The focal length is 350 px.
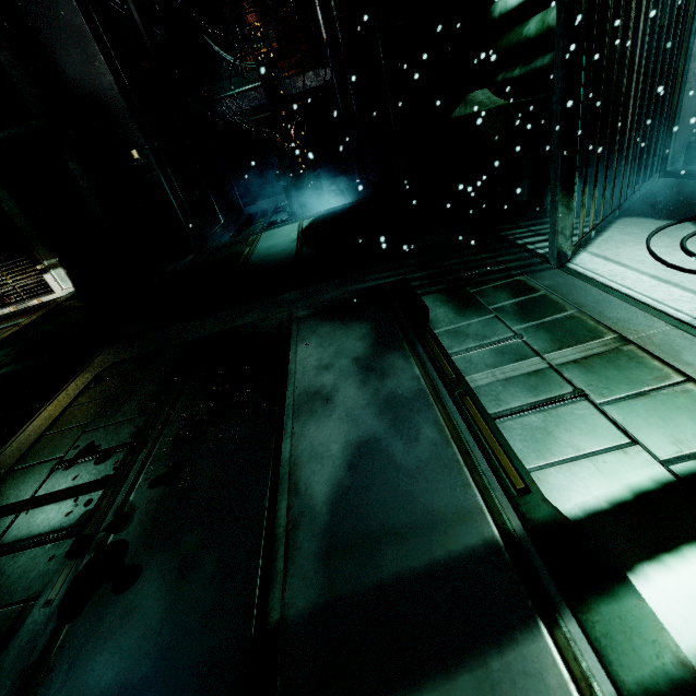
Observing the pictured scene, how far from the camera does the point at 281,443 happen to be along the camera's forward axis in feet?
4.86

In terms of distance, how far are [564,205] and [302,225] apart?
4.10m

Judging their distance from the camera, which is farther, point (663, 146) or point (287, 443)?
point (663, 146)

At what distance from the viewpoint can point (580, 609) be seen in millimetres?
779

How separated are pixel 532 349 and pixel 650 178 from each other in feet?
7.66

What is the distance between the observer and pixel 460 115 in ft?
14.0

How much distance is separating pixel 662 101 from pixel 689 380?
9.10ft

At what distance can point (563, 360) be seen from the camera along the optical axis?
1463 millimetres

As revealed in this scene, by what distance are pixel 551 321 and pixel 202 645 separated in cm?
183

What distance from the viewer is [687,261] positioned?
183 centimetres

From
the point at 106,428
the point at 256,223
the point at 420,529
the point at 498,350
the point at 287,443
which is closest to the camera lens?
the point at 420,529

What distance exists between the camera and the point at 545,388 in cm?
136

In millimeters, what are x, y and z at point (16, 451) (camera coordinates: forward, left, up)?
(2019, 1916, -602)

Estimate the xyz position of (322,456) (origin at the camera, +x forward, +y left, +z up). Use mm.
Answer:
(1356, 97, -421)

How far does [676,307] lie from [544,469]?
1112mm

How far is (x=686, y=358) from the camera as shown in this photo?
1297 mm

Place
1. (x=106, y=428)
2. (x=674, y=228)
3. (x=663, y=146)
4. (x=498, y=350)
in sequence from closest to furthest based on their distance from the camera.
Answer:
(x=498, y=350), (x=106, y=428), (x=674, y=228), (x=663, y=146)

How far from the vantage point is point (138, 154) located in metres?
5.41

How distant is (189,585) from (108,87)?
6590 millimetres

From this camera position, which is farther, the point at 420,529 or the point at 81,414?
the point at 81,414

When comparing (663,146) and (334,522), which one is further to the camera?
(663,146)

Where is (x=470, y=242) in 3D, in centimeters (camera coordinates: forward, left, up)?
(291, -102, 88)

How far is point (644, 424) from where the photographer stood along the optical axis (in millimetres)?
1122
